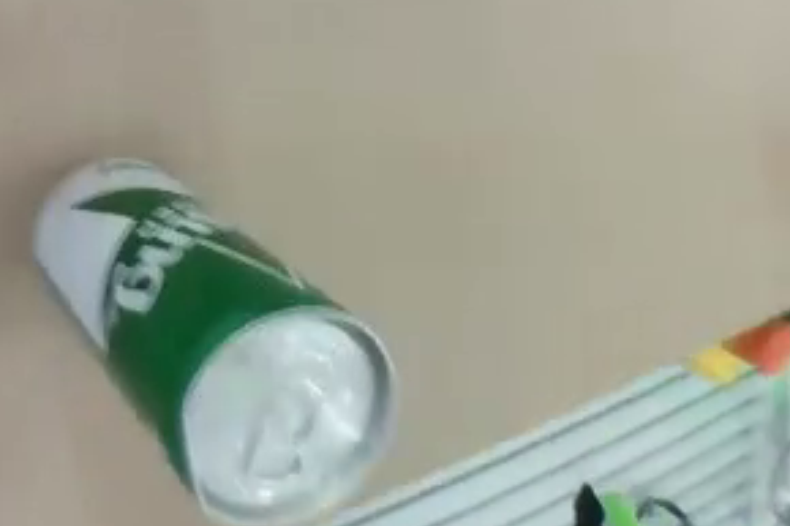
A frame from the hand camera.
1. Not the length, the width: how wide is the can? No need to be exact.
~5 cm
